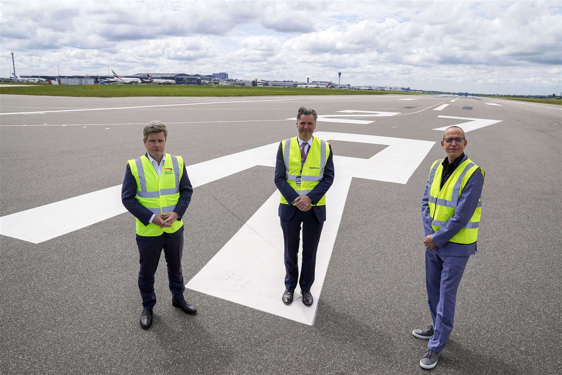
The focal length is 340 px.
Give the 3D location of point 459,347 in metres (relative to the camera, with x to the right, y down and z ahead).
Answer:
(1.66, 1.48, 3.19)

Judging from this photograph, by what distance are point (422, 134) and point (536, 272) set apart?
435 inches

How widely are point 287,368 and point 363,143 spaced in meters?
10.1

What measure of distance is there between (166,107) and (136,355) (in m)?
24.2

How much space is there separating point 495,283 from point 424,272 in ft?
2.59

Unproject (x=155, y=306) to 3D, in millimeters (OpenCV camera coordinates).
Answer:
(-1311, 1250, 3607)

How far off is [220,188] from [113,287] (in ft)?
11.5

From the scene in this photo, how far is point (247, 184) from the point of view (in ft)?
24.2

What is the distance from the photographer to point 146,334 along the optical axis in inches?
127

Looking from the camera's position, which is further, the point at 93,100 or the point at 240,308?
the point at 93,100

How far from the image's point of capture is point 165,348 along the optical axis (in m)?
3.07

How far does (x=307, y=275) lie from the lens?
378cm

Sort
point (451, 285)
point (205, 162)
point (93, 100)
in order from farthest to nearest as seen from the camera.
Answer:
point (93, 100)
point (205, 162)
point (451, 285)

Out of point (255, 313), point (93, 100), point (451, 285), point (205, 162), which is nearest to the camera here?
point (451, 285)

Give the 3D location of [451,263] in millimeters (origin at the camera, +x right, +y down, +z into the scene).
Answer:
(1460, 648, 2939)

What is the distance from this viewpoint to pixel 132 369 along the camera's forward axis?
111 inches

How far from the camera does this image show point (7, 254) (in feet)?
14.5

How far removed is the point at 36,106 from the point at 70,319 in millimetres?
26406

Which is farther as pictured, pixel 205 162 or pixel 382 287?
pixel 205 162

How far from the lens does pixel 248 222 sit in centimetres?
561

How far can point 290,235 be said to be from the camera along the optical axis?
12.3ft

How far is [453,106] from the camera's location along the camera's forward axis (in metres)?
38.3
